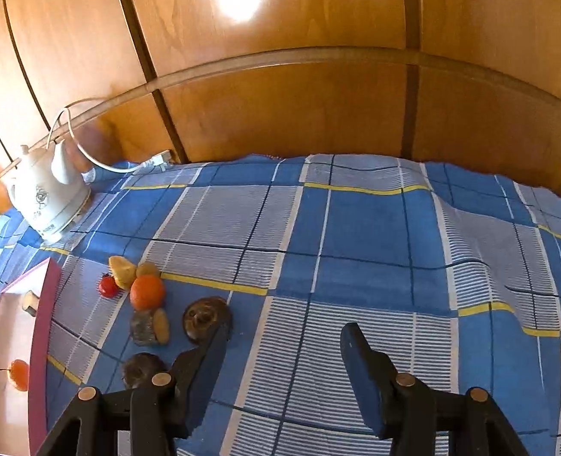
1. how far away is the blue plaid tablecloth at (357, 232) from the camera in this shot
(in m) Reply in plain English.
The estimated depth of the blue plaid tablecloth at (357, 232) from the camera is 0.272 m.
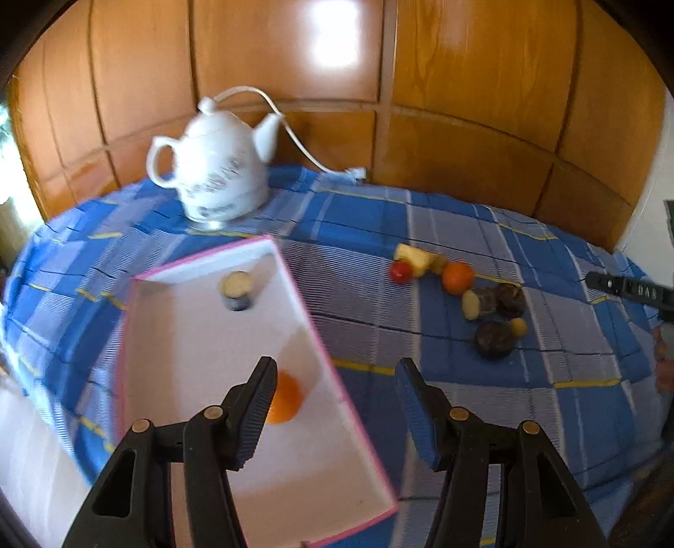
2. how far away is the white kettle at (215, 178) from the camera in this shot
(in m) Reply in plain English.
The estimated depth of the white kettle at (215, 178) from the camera is 0.303 m.
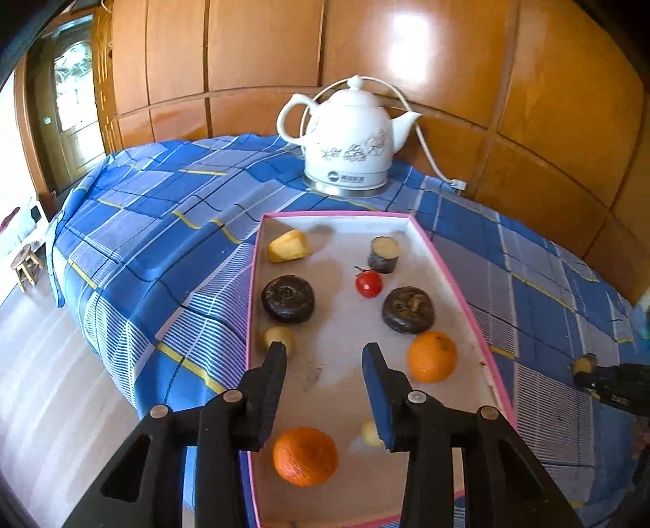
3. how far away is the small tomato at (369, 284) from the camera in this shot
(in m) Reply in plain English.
The estimated depth of the small tomato at (369, 284) from the camera is 0.226 m.
